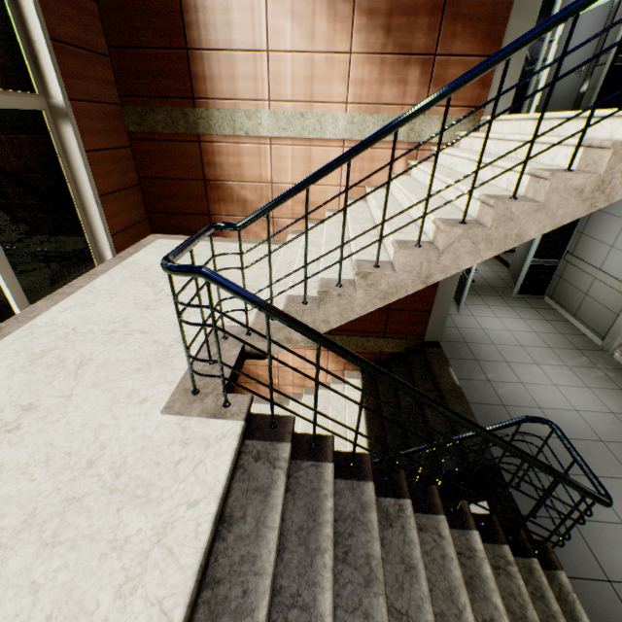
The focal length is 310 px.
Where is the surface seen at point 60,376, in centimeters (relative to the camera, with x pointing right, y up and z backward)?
(-180, -47, -223)

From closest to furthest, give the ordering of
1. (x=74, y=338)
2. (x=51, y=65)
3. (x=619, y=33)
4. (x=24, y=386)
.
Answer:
(x=24, y=386) → (x=74, y=338) → (x=51, y=65) → (x=619, y=33)

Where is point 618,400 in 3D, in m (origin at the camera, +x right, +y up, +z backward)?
(4.53, -1.32, -4.58)

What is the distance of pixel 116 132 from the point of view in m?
4.09

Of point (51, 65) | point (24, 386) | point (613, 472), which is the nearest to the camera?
point (24, 386)

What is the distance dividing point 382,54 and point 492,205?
9.78ft

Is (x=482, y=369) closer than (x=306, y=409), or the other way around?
(x=482, y=369)

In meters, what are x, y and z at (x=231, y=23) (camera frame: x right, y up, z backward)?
(-0.93, 3.39, -3.67)

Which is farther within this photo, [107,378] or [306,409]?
[306,409]

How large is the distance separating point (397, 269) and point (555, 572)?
2.91m

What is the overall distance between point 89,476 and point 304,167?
4.16 meters

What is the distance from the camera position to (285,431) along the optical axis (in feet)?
6.89

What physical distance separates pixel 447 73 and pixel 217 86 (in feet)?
9.41

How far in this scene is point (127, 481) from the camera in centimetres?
160

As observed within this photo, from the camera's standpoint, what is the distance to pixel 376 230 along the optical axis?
3.16 m

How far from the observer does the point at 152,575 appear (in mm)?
1275

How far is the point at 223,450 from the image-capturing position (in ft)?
5.81

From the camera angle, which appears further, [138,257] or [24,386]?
[138,257]

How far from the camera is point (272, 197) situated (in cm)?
465

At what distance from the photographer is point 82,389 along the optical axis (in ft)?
7.01

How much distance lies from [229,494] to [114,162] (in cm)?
435

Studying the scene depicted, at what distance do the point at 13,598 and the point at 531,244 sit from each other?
9.18 meters

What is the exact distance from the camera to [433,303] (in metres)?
5.34
